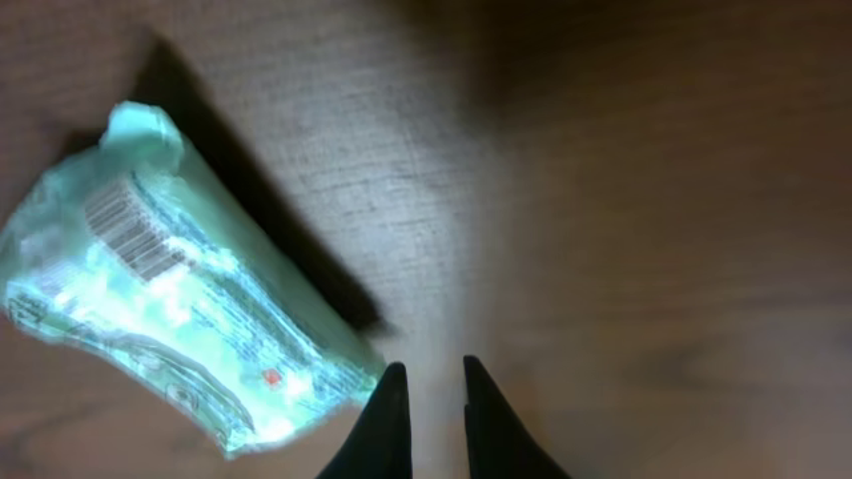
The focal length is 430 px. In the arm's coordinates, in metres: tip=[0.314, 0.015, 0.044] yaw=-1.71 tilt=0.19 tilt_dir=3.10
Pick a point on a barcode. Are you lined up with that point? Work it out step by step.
Barcode: at (135, 234)
Where the gripper would land: (419, 242)
Offset right in the image ≈ -0.066 m
Offset up in the image ≈ 0.026 m
Image right, in the arm's axes = (cos(yaw), sin(yaw)) = (cos(-1.71), sin(-1.71)) = (-0.139, -0.990)
Image up, in the arm's axes = (-sin(yaw), cos(yaw)) = (0.990, -0.139)
Move = offset right * image right + offset up * image up = -0.066 * (-0.139, -0.990) + 0.026 * (0.990, -0.139) = (0.035, 0.062) m
Target = tip + move = (0.314, 0.015) + (0.035, 0.062) = (0.349, 0.077) m
Length of the move = sqrt(0.035^2 + 0.062^2) = 0.071 m
Lined up (within 0.02 m)? 0.071 >= 0.02, so no
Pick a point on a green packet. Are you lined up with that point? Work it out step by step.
Green packet: at (149, 280)
Where the gripper would land: (419, 242)
Offset right in the image ≈ -0.066 m
Offset up in the image ≈ 0.015 m, ignoring height (the point only appears below the landing spot because of the viewpoint)
Image right, in the arm's axes = (cos(yaw), sin(yaw)) = (cos(-1.71), sin(-1.71)) = (-0.139, -0.990)
Image up, in the arm's axes = (-sin(yaw), cos(yaw)) = (0.990, -0.139)
Move = offset right * image right + offset up * image up = -0.066 * (-0.139, -0.990) + 0.015 * (0.990, -0.139) = (0.024, 0.063) m
Target = tip + move = (0.314, 0.015) + (0.024, 0.063) = (0.338, 0.078) m
Length of the move = sqrt(0.024^2 + 0.063^2) = 0.067 m
Lined up (within 0.02 m)? 0.067 >= 0.02, so no
